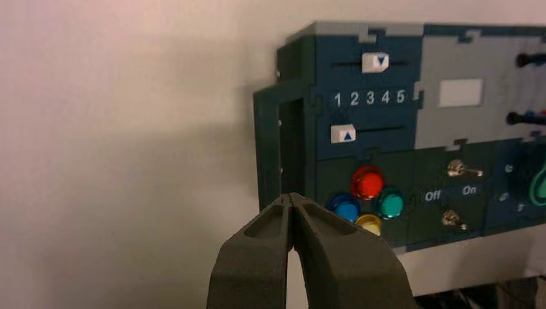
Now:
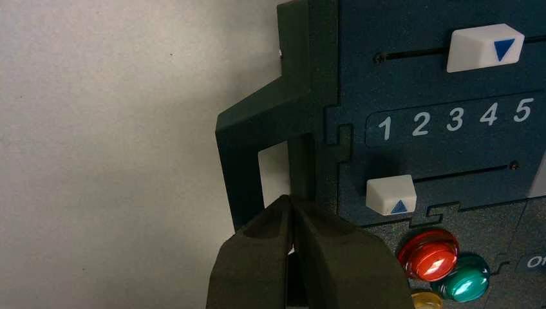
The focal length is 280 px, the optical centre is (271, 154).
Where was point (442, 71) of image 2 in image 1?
[360, 73]
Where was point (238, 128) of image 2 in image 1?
[273, 88]
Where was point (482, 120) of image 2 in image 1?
[383, 99]
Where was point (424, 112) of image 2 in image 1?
[355, 92]
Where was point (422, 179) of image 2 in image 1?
[358, 131]
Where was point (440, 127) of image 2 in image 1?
[363, 101]
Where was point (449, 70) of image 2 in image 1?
[363, 72]
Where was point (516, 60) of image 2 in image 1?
[388, 67]
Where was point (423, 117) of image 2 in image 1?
[355, 95]
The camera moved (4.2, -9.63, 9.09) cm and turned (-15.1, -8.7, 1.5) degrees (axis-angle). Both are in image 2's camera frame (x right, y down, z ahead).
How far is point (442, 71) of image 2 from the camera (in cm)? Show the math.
Match in image 1: (360, 73)
Lens distortion: small
With the camera's turn undone = (360, 73) rotated by (15.1, 8.7, -1.5) degrees = (422, -29)
Disparity in y = -29 - 71 = -100 px
Pixels from centre = -29 - 154 = -183 px
Depth = (focal length · move down - pixels from centre · move ahead) / disparity = (280 · (-9.63) - (-183) · 9.09) / (-100) = (-2696.4 - (-1663.47)) / (-100) = -1032.93 / (-100) = 10.3 cm
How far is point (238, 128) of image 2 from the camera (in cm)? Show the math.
Match in image 1: (273, 88)
Lens distortion: small
With the camera's turn undone = (273, 88) rotated by (15.1, 8.7, -1.5) degrees = (316, 1)
Disparity in y = 1 - 128 = -127 px
Pixels from centre = 1 - 154 = -153 px
Depth = (focal length · move down - pixels from centre · move ahead) / disparity = (280 · (-9.63) - (-153) · 9.09) / (-127) = (-2696.4 - (-1390.77)) / (-127) = -1305.63 / (-127) = 10.3 cm
